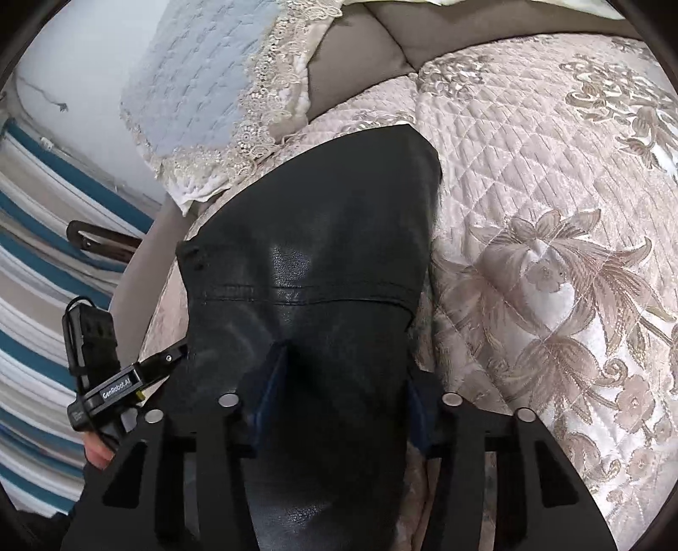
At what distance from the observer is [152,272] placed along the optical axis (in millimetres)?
587

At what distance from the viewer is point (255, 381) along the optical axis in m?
0.089

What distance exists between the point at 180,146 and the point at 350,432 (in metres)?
0.677

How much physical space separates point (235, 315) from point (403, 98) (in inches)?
13.15

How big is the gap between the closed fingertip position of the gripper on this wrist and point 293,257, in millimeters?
55

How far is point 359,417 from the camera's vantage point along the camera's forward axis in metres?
0.097

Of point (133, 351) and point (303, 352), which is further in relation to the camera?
point (133, 351)

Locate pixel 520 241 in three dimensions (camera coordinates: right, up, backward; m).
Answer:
(0.095, 0.022, -0.109)

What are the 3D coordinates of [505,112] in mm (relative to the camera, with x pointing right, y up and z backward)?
(138, 141, -145)

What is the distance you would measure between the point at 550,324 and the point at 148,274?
78.6 centimetres

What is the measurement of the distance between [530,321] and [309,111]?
443 mm

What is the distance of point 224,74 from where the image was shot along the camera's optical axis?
0.320 meters

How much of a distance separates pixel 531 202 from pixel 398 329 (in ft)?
0.342

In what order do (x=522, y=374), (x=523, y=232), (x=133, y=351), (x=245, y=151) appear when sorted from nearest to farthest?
(x=522, y=374) → (x=523, y=232) → (x=245, y=151) → (x=133, y=351)

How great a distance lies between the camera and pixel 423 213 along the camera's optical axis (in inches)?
5.55

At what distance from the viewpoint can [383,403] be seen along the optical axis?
0.097 metres

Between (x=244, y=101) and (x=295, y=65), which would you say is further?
(x=244, y=101)

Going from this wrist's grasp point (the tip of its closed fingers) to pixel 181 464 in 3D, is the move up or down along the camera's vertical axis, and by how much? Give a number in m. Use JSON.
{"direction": "down", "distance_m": 0.022}

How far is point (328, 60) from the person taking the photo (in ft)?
0.959

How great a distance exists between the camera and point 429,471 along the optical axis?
0.090 m

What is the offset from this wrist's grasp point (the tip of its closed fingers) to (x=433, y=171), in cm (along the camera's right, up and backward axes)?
(6.7, 11.6, -3.3)

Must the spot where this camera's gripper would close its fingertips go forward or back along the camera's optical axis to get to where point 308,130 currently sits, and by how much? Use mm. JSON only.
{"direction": "forward", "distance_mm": 253}

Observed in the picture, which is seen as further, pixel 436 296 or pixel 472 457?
pixel 436 296

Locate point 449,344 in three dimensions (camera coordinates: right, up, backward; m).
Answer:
(0.054, -0.029, -0.117)

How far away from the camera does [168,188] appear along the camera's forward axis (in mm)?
614

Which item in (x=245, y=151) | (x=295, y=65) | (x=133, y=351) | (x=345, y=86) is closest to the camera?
(x=295, y=65)

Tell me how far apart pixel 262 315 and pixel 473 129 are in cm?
21.2
